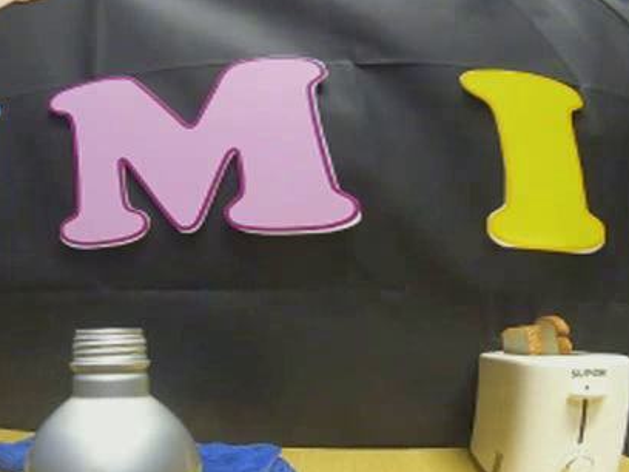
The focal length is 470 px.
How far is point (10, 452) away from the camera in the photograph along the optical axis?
0.37 m

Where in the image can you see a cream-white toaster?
[551, 420]

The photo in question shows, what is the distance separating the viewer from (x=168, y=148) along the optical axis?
1.868 ft

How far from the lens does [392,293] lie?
1.891 ft

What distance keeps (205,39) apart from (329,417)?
605 mm

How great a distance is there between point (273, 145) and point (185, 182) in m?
0.12

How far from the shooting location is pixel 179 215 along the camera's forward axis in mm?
561

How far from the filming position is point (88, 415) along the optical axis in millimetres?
140

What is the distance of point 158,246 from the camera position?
55.5cm

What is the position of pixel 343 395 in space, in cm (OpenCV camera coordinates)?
(4.2, 21.9, 55.7)

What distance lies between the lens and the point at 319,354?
55.9cm

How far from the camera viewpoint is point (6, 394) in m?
0.52

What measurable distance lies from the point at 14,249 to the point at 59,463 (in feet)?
1.72

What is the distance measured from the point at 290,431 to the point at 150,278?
11.10 inches

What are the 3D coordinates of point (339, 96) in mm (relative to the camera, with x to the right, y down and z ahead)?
(54, -220, 604)
